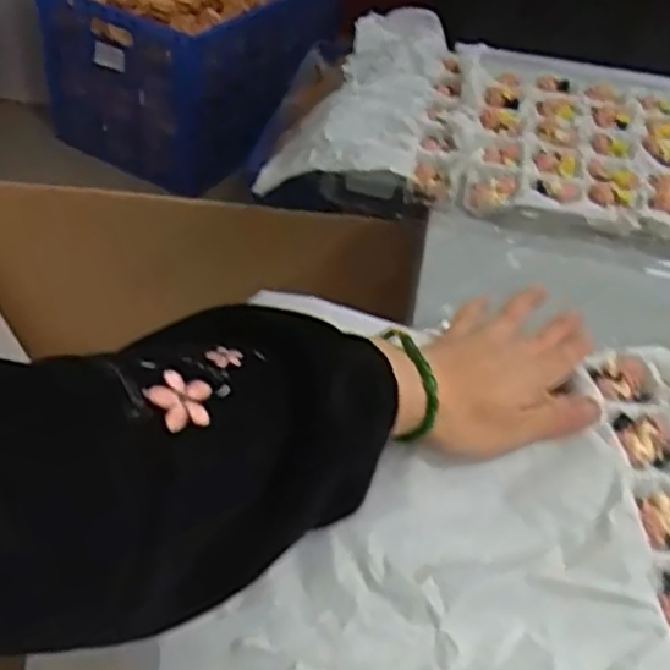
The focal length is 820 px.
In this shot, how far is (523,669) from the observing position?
35.8cm

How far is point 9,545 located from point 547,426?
269 mm

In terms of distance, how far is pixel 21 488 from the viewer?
30.2 centimetres

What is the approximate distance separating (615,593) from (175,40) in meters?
1.713

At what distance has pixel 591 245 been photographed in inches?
24.40

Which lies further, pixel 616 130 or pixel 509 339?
pixel 616 130

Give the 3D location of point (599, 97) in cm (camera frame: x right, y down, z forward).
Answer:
(25.0, -22.5, 77.0)

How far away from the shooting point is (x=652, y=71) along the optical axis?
0.856 meters

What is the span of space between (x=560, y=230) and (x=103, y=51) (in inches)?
61.84

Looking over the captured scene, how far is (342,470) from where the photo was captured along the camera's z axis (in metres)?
0.364

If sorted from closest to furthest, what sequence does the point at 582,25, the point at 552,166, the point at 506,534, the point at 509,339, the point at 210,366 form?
the point at 210,366
the point at 506,534
the point at 509,339
the point at 552,166
the point at 582,25

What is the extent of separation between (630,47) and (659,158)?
0.211 meters

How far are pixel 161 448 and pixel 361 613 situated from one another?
4.69 inches

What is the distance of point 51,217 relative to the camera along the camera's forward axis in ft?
2.261

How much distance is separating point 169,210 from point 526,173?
0.984 feet

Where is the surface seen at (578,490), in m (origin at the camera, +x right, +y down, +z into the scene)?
(0.121, 0.077, 0.421)

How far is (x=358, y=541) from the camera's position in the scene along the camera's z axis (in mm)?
386

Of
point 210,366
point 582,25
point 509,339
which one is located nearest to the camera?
point 210,366

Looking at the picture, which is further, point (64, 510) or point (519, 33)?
point (519, 33)

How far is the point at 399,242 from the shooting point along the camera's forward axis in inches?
28.29

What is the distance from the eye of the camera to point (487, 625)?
14.60 inches

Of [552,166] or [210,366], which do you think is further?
[552,166]

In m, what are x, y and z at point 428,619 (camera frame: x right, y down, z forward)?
(0.040, 0.123, 0.371)
